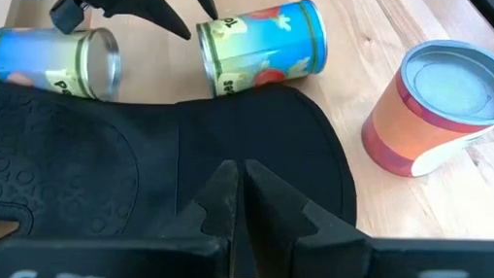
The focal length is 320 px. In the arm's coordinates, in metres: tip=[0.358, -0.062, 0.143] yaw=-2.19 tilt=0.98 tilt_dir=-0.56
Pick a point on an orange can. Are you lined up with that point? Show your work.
Orange can: pixel (439, 104)
Where the gripper would land if it went straight down: (240, 262)
Offset right in the image ≈ 0.126 m
Offset up in the image ≈ 0.070 m
Image right, in the arm's axes = (cos(yaw), sin(yaw)) = (cos(-2.19), sin(-2.19)) = (-0.580, -0.814)
Image up, in the arm's axes = (-sin(yaw), cos(yaw)) = (0.814, -0.580)
Move = offset right × image right + offset up × image up = 0.126 × (-0.580, -0.814) + 0.070 × (0.814, -0.580) = (-0.016, -0.143) m
Goal = tip + move = (0.358, -0.062) + (-0.016, -0.143) = (0.342, -0.205) m
Length of the move = √((-0.016)² + (-0.143)²) = 0.144 m
Lined up (within 0.02 m)? 0.144 ≥ 0.02, so no
